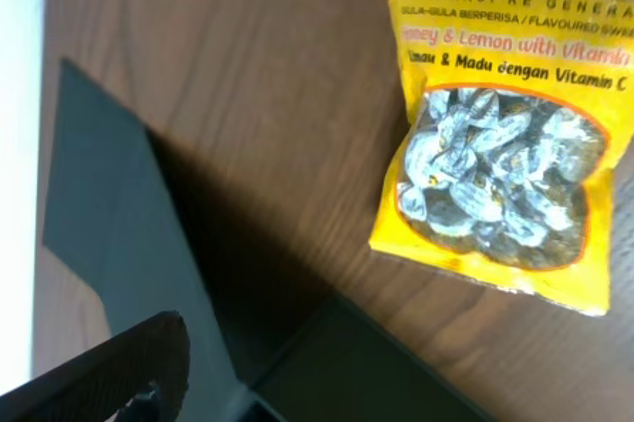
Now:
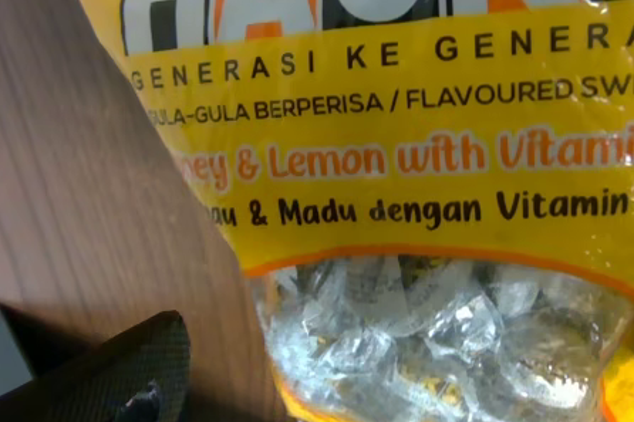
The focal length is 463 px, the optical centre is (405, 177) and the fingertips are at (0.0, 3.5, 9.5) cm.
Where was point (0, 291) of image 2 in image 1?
[153, 115]
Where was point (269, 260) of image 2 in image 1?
[443, 83]
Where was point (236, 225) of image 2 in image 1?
[433, 63]
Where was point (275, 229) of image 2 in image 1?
[451, 68]
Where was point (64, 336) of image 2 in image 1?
[180, 158]
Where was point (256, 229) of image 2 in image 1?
[442, 67]
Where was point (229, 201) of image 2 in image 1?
[433, 51]
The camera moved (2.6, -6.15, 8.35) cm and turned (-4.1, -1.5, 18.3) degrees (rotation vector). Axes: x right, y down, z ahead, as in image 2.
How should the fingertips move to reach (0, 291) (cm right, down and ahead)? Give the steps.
Same point in image 1: (153, 115)
Lens distortion: small
With the camera's turn undone = (153, 115) rotated by (4.1, 1.5, -18.3) degrees = (155, 163)
Parallax in x = 155 − 0 = 155 px
Pixels from centre = 155 − 405 = -250 px
Depth = (focal length × move right − pixels from centre × move ahead) / parallax = (463 × 2.6 − (-250) × 8.35) / 155 = (1203.8 − (-2087.5)) / 155 = 3291.3 / 155 = 21.2 cm
Right of the camera ≈ -18.8 cm
Down from the camera ≈ 5.3 cm
From the fingertips = (right, down, depth) − fingertips = (-18.8, 5.3, 21.2) − (0.0, 3.5, 9.5) = (-18.8, 1.8, 11.7) cm
Is that point where the fingertips would close? no
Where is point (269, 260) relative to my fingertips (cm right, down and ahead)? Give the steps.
Same point in image 1: (443, 83)
Lens distortion: small
With the camera's turn undone = (443, 83) rotated by (4.1, 1.5, -18.3) degrees = (418, 39)
Parallax in y = 39 − 260 = -221 px
Pixels from centre = 39 − 177 = -138 px
Depth = (focal length × move down − pixels from centre × move ahead) / parallax = (463 × (-6.15) − (-138) × 8.35) / (-221) = (-2847.45 − (-1152.3)) / (-221) = -1695.15 / (-221) = 7.7 cm
Right of the camera = (x − centre x) × depth / focal length = (269 − 405) × 7.7 / 463 = -2.3 cm
Down from the camera = (y − centre y) × depth / focal length = (260 − 177) × 7.7 / 463 = 1.4 cm
From the fingertips = (right, down, depth) − fingertips = (-2.3, 1.4, 7.7) − (0.0, 3.5, 9.5) = (-2.3, -2.1, -1.8) cm
Is that point where the fingertips would close? no
